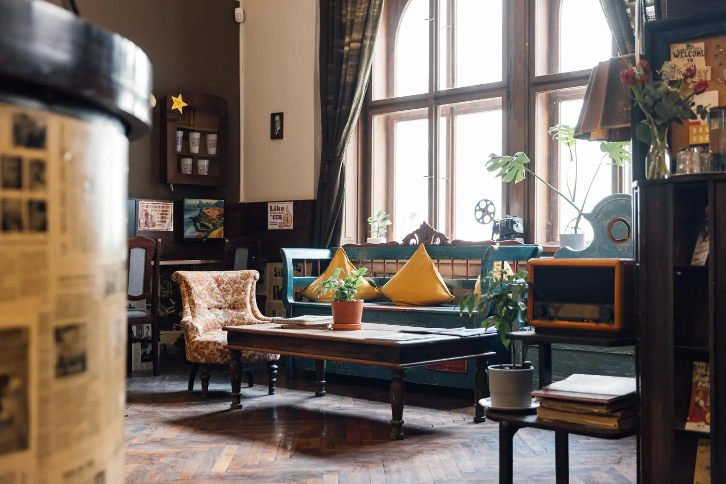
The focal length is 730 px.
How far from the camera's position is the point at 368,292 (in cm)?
589

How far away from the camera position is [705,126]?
8.70 ft

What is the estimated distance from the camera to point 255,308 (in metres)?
5.56

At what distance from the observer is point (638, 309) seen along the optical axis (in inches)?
101

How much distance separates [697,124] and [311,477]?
2072mm

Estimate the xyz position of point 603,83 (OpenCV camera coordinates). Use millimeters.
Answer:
(920, -606, 2809)

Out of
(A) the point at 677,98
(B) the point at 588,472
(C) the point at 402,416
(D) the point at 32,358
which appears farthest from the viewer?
(C) the point at 402,416

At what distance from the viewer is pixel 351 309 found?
14.6 ft

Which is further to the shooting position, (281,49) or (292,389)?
(281,49)

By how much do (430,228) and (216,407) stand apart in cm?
224

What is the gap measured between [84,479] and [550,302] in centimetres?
258

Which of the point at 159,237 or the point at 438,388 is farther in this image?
the point at 159,237

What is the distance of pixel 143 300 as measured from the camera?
21.0ft

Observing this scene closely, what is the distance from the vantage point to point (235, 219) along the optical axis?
7.41 metres

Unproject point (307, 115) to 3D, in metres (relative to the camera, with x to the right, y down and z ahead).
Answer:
(-0.52, -1.20, 6.95)

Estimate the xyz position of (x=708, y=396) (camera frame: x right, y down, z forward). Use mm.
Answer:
(1166, 523, 2477)

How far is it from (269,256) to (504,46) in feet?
9.72

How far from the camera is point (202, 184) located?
278 inches

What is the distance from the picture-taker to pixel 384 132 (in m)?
6.89

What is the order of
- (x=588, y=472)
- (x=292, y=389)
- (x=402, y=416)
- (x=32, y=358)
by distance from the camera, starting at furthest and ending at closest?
(x=292, y=389)
(x=402, y=416)
(x=588, y=472)
(x=32, y=358)

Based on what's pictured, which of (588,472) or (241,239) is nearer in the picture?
(588,472)

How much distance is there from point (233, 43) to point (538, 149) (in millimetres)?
3501

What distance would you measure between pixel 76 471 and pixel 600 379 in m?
2.76
